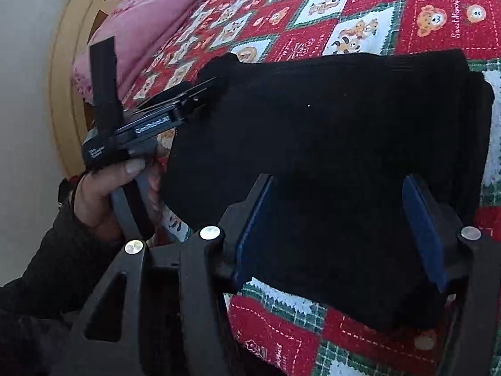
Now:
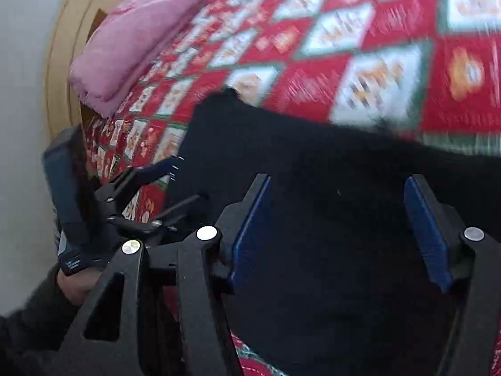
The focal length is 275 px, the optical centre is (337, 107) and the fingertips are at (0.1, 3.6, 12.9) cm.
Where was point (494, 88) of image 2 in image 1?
[455, 27]
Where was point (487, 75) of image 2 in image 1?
[449, 18]
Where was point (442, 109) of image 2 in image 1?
[409, 45]
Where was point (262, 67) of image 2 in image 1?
[258, 40]
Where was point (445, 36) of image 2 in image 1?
out of view
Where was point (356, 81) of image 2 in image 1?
[338, 37]
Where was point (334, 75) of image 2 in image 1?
[319, 36]
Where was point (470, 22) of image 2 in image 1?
out of view
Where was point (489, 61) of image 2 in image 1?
[451, 9]
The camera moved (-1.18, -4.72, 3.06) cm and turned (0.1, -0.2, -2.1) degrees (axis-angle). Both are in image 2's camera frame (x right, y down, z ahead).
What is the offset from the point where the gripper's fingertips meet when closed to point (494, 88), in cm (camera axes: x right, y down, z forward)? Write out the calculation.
Same point in image 1: (455, 27)
Lens distortion: too large to triangulate
Estimated depth ≈ 16.6 cm
Right of the camera ≈ 10.7 cm
Down from the camera ≈ -1.3 cm
From the fingertips = (right, down, depth) − fingertips = (10.7, -1.3, 16.6) − (0.1, 3.6, 12.9) = (10.6, -4.9, 3.7) cm
Is that point where the fingertips would close? no
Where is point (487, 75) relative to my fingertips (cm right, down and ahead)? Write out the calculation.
Same point in image 1: (449, 18)
Lens distortion: too large to triangulate
Estimated depth ≈ 17.6 cm
Right of the camera ≈ 10.8 cm
Down from the camera ≈ -2.3 cm
From the fingertips = (right, down, depth) − fingertips = (10.8, -2.3, 17.6) − (0.1, 3.6, 12.9) = (10.7, -5.9, 4.7) cm
Is that point where the fingertips would close? no
